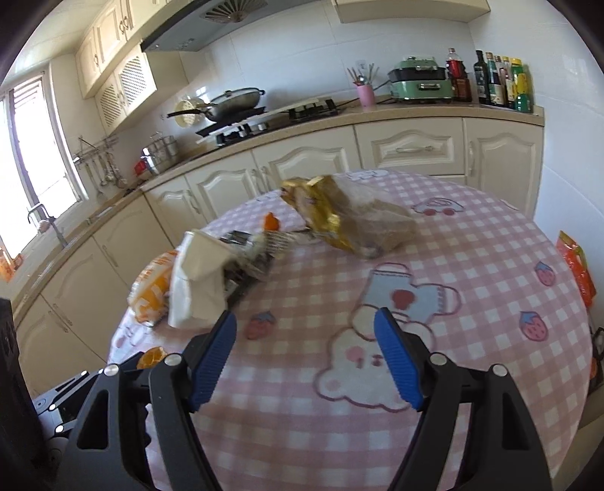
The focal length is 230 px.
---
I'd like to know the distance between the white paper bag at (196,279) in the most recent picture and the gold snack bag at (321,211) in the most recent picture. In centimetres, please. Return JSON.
{"estimate_cm": 12.1}
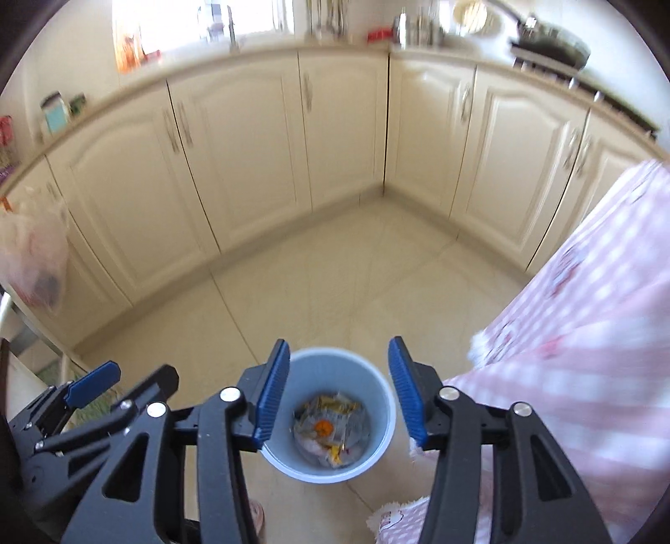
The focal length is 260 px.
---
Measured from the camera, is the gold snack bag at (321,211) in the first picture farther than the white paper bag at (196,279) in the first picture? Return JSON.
{"estimate": true}
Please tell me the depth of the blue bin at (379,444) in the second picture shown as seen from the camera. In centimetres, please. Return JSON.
{"estimate_cm": 37.1}
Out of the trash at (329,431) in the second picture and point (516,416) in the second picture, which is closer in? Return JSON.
{"estimate": "point (516,416) in the second picture"}
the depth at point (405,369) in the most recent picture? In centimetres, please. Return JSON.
{"estimate_cm": 8.7}
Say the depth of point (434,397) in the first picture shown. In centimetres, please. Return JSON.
{"estimate_cm": 5.3}
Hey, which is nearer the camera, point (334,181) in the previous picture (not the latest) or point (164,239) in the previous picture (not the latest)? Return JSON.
{"estimate": "point (334,181) in the previous picture (not the latest)"}
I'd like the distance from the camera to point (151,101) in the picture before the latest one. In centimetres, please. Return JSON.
{"estimate_cm": 109.3}
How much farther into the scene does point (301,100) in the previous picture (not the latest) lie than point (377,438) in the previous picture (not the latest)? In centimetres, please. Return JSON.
{"estimate_cm": 104.2}
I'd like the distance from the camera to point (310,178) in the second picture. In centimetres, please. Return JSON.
{"estimate_cm": 96.7}
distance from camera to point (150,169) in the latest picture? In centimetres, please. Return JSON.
{"estimate_cm": 55.8}
